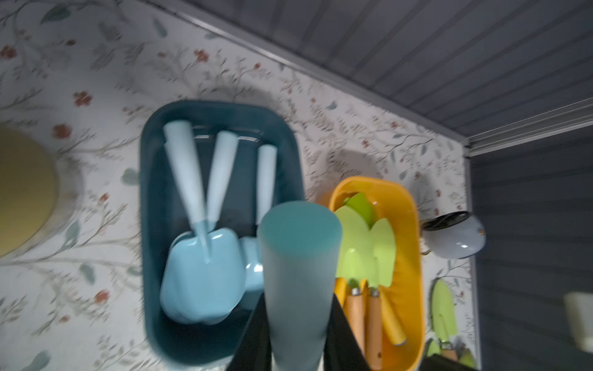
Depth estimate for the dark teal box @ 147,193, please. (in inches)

I'd say 7.4in.

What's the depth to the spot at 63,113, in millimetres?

Roughly 223mm from the viewpoint.

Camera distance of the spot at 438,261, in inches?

Somewhere near 16.8in.

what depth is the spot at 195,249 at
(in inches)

Depth: 9.1in.

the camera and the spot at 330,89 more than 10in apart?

yes

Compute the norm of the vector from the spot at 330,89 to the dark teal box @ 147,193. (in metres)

Looks like 0.322m.

